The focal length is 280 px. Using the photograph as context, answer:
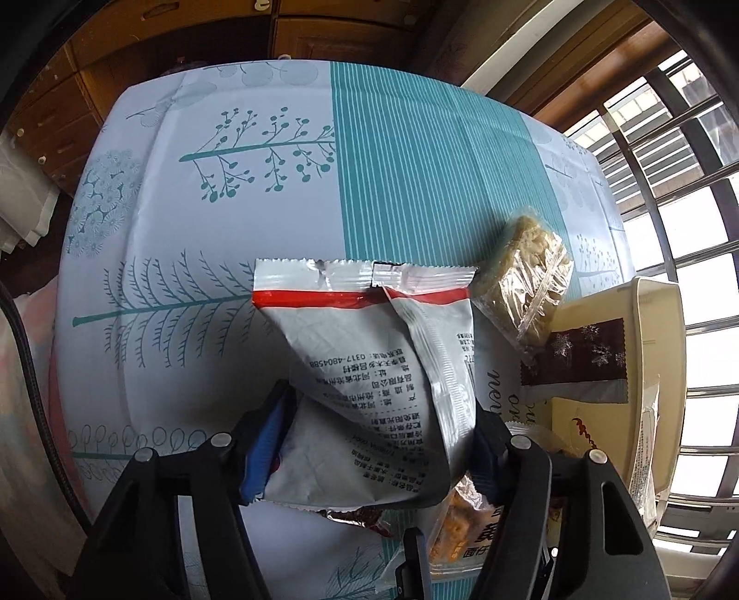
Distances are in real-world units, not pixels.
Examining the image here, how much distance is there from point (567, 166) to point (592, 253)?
0.120 meters

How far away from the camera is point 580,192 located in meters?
0.262

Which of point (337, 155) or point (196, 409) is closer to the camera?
point (196, 409)

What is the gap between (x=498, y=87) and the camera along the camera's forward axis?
428 millimetres

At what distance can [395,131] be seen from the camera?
0.186 metres

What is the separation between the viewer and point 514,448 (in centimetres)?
7.1

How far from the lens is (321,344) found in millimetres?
86

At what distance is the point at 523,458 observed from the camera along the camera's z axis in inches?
2.60

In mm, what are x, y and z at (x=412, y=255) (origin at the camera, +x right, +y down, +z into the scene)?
(28, -36, 173)

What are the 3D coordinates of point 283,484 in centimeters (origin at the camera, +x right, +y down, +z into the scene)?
(-2.8, 5.7, 8.0)

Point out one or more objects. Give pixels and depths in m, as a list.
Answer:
- grey snack packet [370, 369]: 0.084 m

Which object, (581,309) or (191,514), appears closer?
(191,514)

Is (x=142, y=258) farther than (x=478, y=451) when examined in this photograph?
Yes

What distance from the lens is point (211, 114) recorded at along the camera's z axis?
0.481 feet

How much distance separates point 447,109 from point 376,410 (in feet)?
0.864

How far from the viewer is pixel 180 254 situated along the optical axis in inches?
5.23

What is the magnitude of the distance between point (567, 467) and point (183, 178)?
237 mm

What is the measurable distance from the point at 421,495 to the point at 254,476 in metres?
0.054
